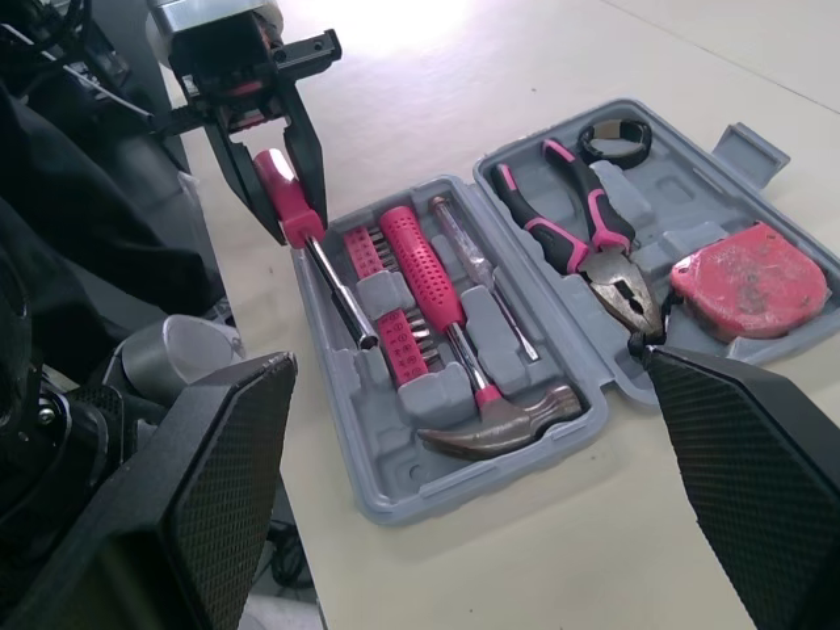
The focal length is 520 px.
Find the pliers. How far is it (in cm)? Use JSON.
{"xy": [617, 281], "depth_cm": 27.0}
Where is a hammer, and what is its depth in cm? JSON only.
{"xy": [508, 427], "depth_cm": 23.8}
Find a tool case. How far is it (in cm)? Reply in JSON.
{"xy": [687, 197], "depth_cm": 29.5}
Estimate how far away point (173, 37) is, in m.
0.223
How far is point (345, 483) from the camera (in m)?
0.253
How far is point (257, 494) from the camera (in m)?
0.080
